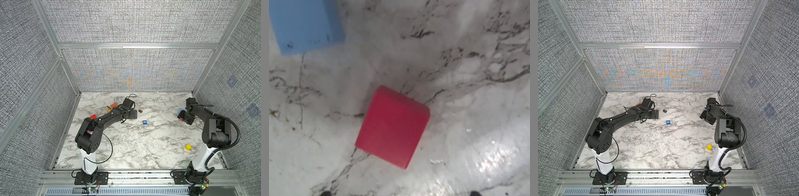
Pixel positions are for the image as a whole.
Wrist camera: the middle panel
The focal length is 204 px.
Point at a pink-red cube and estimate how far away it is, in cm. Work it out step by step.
Location: (392, 127)
Edge pixels: (366, 115), (420, 139)
Span in pixels = √((420 - 366)² + (139 - 115)²) = 59 px
Actual span ≈ 2.9 cm
Distance = focal length × actual span / span in pixels = 204 × 2.9 / 59 = 10.0 cm
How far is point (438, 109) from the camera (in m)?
0.113
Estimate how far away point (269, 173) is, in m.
0.131
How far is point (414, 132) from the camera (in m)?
0.101
